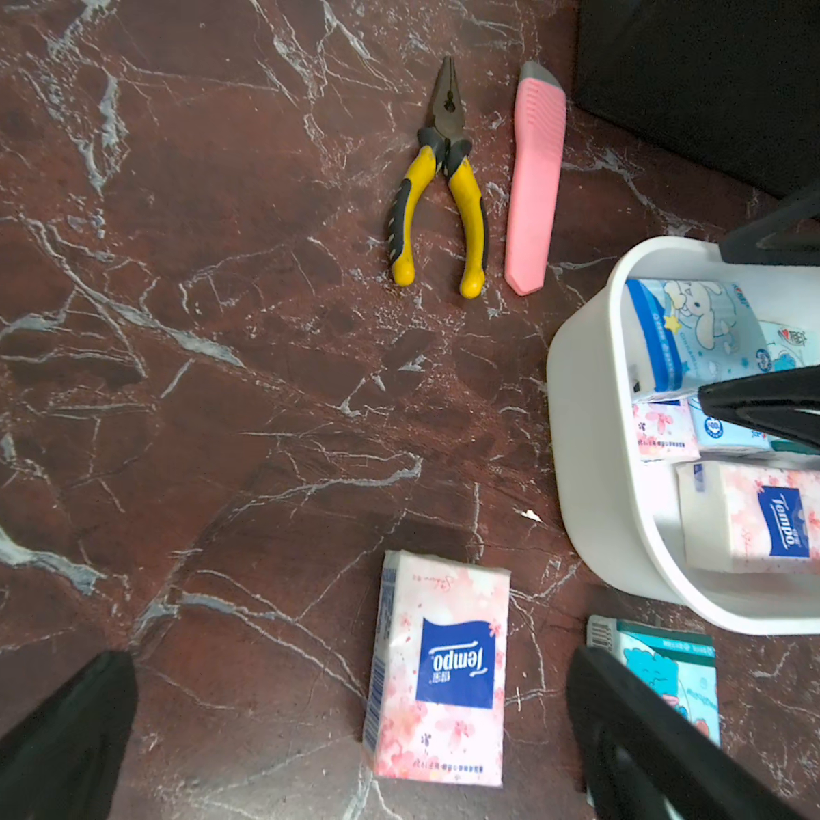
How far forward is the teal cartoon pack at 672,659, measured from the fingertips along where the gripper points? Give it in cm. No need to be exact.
7 cm
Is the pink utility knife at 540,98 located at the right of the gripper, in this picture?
Yes
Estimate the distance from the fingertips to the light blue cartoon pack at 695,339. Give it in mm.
214 mm
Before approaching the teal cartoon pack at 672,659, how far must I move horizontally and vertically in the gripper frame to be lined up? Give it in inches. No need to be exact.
6 in to the right / 4 in down
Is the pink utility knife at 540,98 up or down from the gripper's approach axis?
Up
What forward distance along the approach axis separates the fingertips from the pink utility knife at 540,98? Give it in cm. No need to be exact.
29 cm
